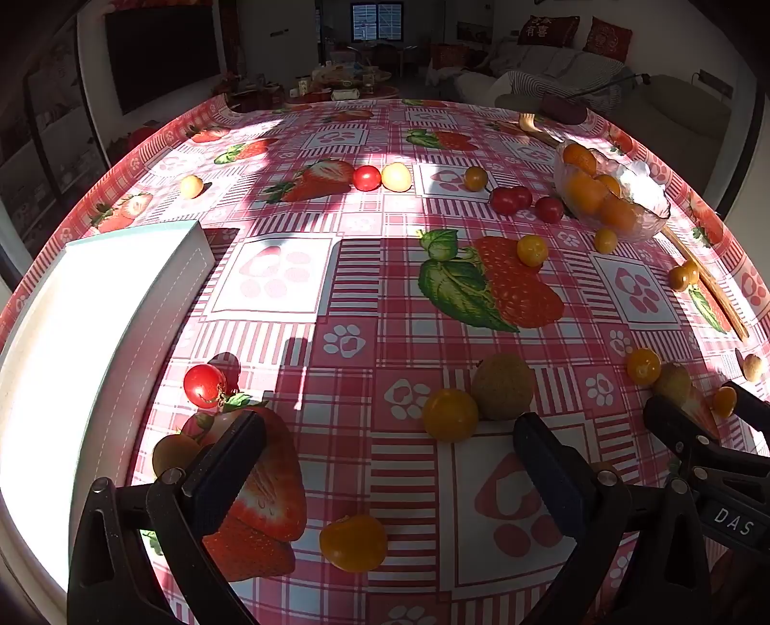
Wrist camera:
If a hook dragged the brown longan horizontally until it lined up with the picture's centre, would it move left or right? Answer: left
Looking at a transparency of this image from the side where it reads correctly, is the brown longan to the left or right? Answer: right
